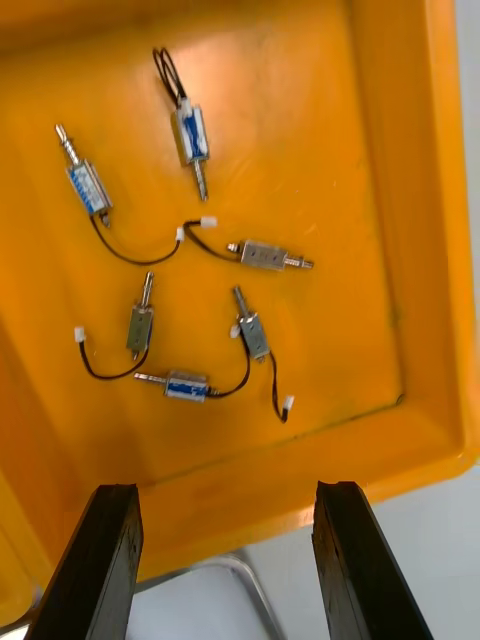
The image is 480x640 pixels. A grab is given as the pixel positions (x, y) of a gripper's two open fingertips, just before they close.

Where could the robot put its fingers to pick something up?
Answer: [[162, 147], [222, 133]]

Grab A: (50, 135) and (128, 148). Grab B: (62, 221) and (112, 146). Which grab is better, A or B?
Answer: B

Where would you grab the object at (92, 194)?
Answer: [[58, 188], [113, 163]]

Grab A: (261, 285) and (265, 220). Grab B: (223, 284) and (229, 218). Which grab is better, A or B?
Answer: A

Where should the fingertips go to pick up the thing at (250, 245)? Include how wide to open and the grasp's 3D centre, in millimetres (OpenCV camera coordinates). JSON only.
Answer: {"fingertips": [[256, 280], [265, 225]], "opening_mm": 37, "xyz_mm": [21, -39, 268]}

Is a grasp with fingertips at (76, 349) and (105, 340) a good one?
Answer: Yes

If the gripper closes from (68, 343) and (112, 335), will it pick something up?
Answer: Yes

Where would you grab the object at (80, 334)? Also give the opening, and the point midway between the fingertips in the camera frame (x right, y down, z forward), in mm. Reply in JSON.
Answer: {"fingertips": [[71, 349], [110, 344]], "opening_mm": 26, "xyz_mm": [-94, 25, 265]}

